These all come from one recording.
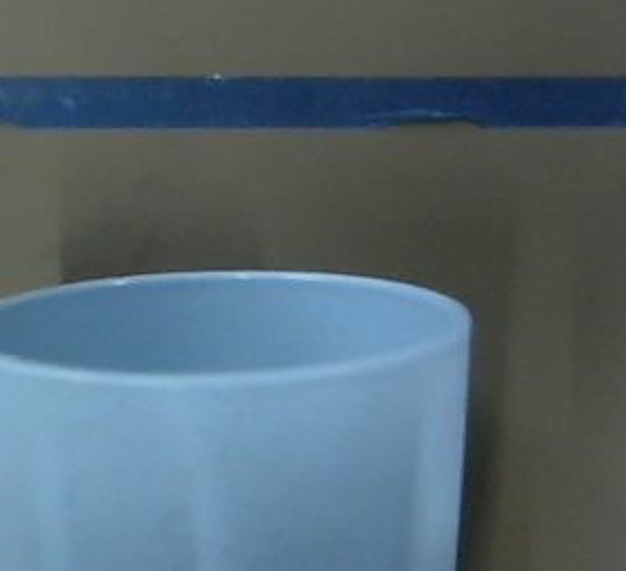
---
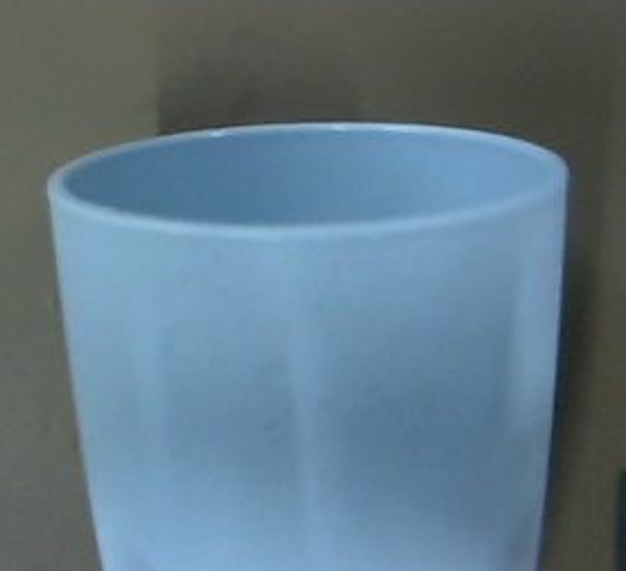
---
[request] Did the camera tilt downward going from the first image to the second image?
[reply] yes
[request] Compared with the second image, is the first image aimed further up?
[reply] yes
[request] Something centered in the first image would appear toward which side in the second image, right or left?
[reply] right
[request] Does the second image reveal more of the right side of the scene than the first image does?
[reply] no
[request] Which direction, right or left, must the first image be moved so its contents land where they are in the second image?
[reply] right
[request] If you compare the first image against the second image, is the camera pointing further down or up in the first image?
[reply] up
